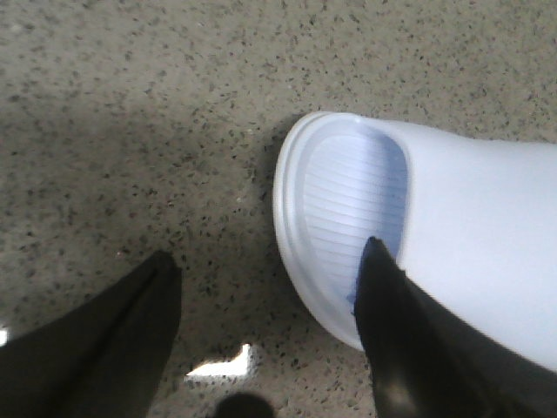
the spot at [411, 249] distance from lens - 161 millimetres.
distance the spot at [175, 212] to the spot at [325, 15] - 123 millimetres.
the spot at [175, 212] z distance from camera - 174 millimetres.
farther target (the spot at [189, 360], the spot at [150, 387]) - The spot at [189, 360].
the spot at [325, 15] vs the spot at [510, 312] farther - The spot at [325, 15].
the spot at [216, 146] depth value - 184 millimetres.
